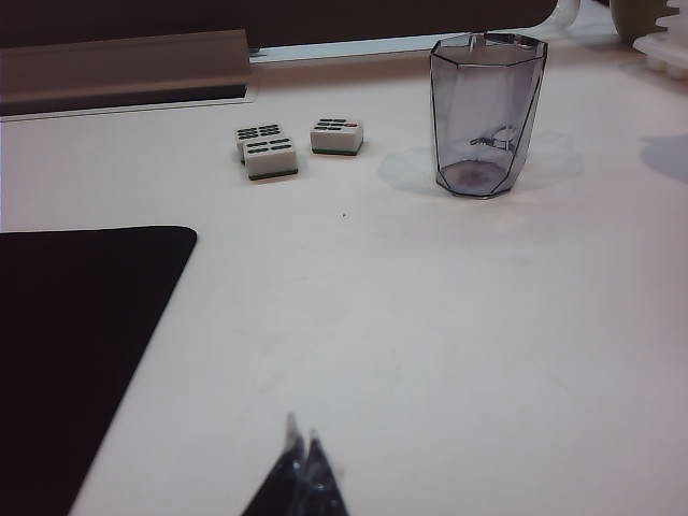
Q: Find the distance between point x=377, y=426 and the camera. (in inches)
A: 9.0
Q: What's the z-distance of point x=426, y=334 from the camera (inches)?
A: 10.7
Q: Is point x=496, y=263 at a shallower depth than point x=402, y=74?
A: Yes
